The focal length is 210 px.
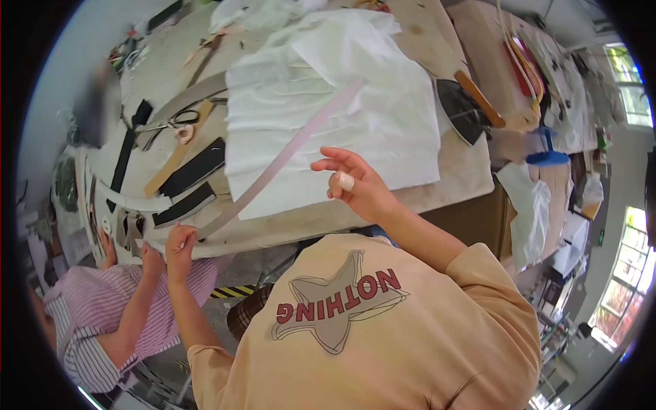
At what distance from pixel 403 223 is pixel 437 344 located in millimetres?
188

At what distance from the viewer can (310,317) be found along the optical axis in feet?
0.732

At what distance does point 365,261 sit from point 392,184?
11.26 inches

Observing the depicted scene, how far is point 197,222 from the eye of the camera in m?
0.484

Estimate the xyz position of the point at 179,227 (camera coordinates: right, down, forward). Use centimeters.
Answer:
(-33.0, 5.9, 34.1)

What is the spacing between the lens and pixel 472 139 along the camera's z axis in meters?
0.496

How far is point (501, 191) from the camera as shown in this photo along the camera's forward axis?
631 millimetres

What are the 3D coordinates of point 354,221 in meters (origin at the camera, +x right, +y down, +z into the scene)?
(0.037, 0.058, 0.533)

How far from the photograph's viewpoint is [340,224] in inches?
20.93

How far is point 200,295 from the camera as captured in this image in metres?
0.712

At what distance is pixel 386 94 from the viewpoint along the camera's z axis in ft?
1.460

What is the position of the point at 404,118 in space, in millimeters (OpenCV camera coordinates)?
(156, -195, 467)

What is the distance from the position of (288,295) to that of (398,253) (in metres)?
0.166

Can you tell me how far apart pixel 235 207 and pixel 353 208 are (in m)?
0.218

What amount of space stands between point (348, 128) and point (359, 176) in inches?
7.52

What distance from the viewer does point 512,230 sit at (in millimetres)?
656

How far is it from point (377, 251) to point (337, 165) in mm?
141

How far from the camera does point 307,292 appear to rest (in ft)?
0.875
